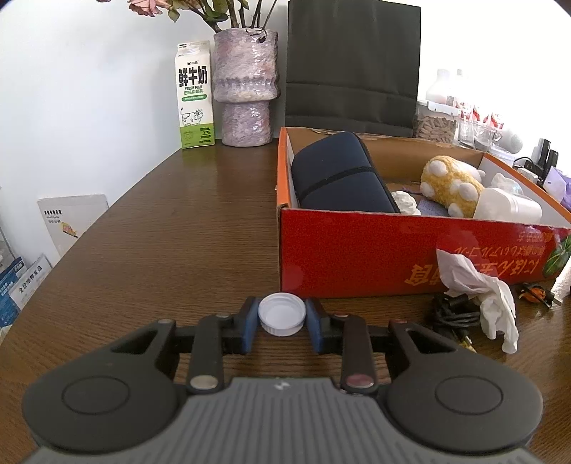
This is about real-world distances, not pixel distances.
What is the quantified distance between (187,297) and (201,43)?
51.3cm

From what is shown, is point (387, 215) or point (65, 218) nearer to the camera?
point (387, 215)

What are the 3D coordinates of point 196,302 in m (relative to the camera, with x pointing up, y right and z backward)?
(-0.046, -0.062, -0.182)

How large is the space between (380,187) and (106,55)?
764 millimetres

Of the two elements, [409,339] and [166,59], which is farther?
[166,59]

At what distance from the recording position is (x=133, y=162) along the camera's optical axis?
0.651 metres

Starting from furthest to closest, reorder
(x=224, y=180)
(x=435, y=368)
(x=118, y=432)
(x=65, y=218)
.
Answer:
(x=65, y=218)
(x=224, y=180)
(x=435, y=368)
(x=118, y=432)

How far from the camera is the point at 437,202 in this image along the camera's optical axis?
0.971ft

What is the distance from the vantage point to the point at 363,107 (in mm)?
449

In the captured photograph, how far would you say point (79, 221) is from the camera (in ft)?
2.523

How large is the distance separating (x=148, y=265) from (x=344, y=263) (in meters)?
0.165

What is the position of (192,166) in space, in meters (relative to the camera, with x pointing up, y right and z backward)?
(0.121, -0.153, -0.420)

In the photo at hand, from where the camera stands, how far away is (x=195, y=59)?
42.2 centimetres

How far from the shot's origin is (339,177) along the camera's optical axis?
0.199 metres

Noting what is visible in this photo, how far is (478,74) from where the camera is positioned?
44.4cm

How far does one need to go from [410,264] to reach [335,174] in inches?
3.56

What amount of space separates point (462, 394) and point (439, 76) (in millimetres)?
697

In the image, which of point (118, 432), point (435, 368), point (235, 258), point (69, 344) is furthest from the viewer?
point (235, 258)

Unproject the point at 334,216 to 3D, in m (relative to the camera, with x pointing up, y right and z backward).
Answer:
(0.012, 0.028, -0.140)

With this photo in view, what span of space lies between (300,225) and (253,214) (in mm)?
148

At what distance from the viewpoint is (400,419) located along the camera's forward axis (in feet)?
0.141

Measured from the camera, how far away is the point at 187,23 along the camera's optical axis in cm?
44.2

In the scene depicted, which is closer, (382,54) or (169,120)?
(382,54)
